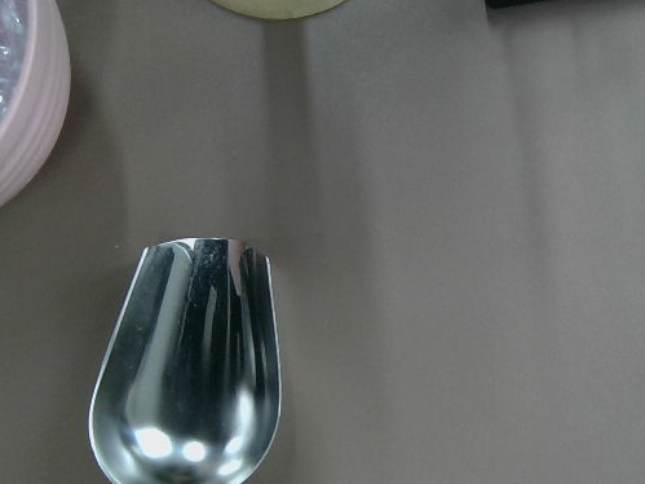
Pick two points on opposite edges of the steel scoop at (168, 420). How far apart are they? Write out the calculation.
Actual size ≈ 9.6 cm
Edges: (93, 394), (265, 455)
Apparent size = √((265 − 93)² + (455 − 394)²) = 182 px
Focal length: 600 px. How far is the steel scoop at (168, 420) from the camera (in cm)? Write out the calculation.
Depth = focal length × actual size / apparent size = 600 × 9.6 / 182 = 31.6 cm
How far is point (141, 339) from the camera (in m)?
0.320
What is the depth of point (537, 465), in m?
0.355
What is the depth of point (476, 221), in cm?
36.3
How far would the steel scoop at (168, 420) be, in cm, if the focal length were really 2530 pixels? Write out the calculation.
Depth = focal length × actual size / apparent size = 2530 × 9.6 / 182 = 133.5 cm
